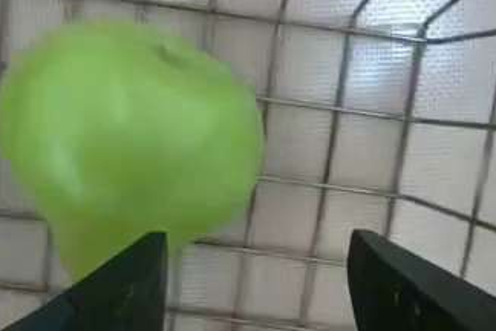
is the gripper right of the green apple at (126, 141) Answer: yes
What is the remaining forward travel for the fingers to reach the green apple at (126, 141)? Answer: 29 millimetres
From the gripper's perspective, how far above or below its aim is the green apple at (126, 141)? Answer: up by 16 millimetres
